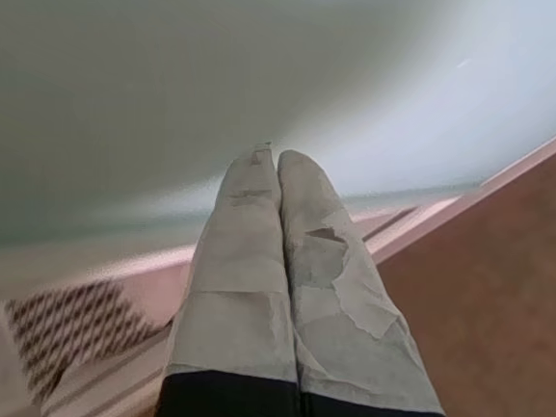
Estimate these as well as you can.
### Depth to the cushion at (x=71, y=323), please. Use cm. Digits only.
76.3

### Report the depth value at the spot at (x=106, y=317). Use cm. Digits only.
76.7

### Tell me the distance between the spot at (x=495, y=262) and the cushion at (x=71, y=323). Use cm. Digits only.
54.0

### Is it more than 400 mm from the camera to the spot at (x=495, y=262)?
Yes.

